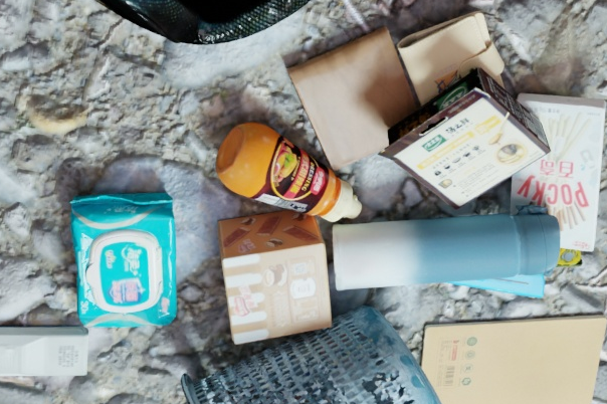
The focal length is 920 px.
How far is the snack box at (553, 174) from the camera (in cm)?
91.0
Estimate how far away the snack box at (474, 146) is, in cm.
85.2
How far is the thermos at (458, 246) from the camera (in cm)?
89.3
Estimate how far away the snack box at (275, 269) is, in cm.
87.7
